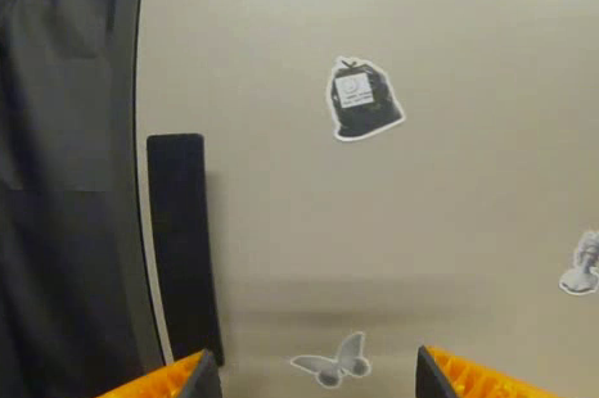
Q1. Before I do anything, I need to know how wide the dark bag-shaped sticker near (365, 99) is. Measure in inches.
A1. 1.5

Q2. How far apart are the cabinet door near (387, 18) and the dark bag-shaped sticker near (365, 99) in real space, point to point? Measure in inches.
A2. 2.4

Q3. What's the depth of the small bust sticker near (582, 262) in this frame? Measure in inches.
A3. 9.7

